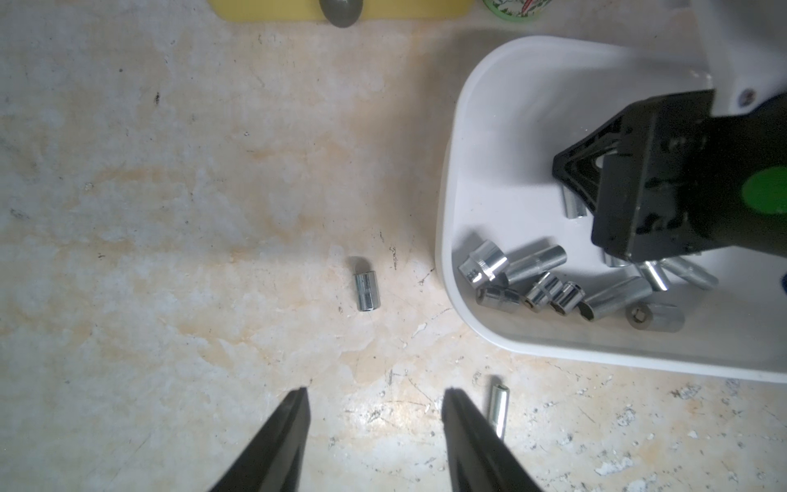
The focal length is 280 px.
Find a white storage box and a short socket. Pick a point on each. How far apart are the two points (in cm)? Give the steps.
White storage box: pixel (547, 87), depth ≈ 18.0 cm
Short socket: pixel (485, 263), depth ≈ 19.0 cm
Gap in the image plane ≈ 11.5 cm
Depth gap = 19.0 - 18.0 = 1.0 cm
Total distance = √(gap in the image plane² + depth gap²) = √(11.5² + 1.0²) = 11.5 cm
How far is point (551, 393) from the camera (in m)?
0.215
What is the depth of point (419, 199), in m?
0.214
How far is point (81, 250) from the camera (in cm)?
20.4
